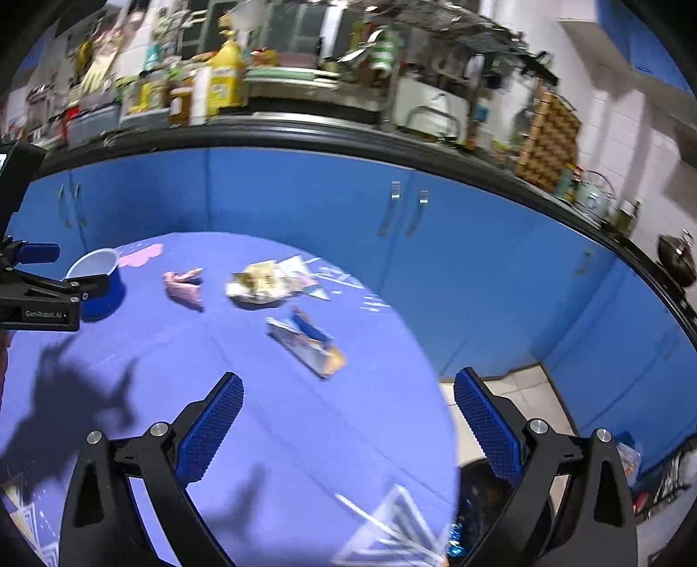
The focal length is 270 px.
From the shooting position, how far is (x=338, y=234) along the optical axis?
1.649 ft

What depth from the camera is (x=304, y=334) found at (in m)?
0.271

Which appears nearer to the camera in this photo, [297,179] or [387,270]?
[297,179]

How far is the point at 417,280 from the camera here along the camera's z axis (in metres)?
0.614

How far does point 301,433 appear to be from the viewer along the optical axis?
0.643ft

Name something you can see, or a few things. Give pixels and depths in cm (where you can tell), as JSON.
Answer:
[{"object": "pink wrapper", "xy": [185, 286], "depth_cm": 25.3}, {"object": "flat blue-silver packet", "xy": [309, 343], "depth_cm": 23.9}, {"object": "crumpled yellow-white wrapper", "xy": [262, 284], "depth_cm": 30.1}, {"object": "black trash bin", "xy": [479, 515]}, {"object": "round blue-clothed table", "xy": [270, 415], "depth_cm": 20.3}]

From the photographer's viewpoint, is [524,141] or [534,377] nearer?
[524,141]

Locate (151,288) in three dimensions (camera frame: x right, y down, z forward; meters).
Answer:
(-0.255, -0.010, 0.277)

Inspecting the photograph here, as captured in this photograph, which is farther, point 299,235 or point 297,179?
point 299,235

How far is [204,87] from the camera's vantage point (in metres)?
0.521

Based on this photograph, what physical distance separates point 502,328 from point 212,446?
93.6 cm

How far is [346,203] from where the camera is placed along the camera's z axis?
1.518 ft

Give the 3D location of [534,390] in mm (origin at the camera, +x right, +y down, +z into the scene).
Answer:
(903, 460, 1010)

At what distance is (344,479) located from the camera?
0.172m

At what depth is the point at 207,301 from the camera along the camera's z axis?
28.5 cm

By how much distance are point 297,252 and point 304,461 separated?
0.994 feet

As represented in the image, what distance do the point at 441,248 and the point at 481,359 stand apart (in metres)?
0.578

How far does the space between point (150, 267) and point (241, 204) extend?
7.85 inches
